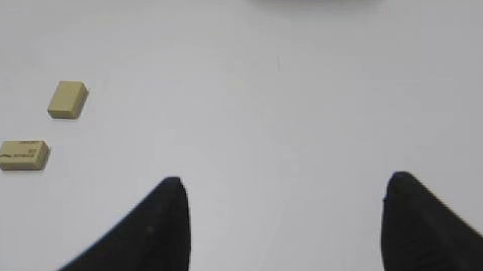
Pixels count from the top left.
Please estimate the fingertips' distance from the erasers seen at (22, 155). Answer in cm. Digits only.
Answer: 33.6
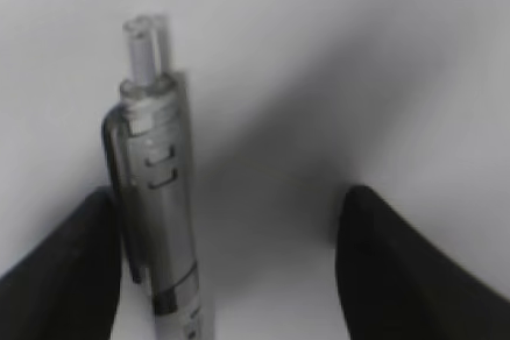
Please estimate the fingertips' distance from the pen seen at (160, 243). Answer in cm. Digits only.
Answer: 1.6
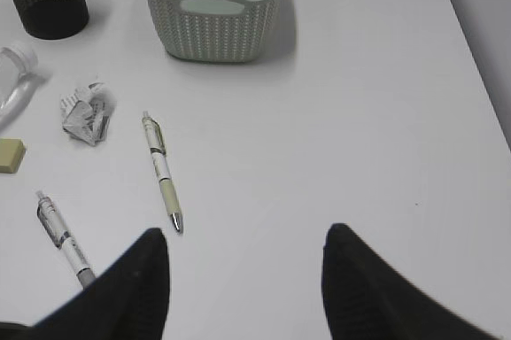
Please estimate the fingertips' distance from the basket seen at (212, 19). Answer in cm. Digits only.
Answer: 37.5
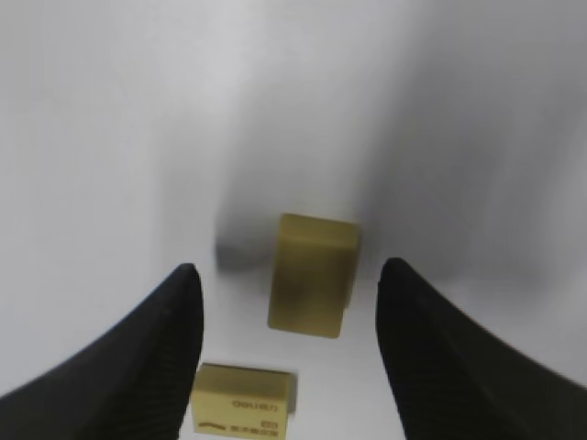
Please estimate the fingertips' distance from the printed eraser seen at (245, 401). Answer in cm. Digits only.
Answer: 4.8
